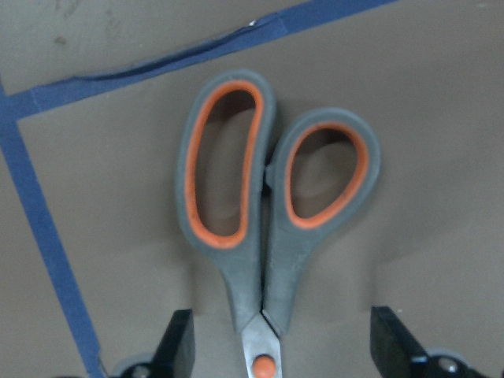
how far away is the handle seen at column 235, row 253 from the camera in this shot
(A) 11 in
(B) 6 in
B
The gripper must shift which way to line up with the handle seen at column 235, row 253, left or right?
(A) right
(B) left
B
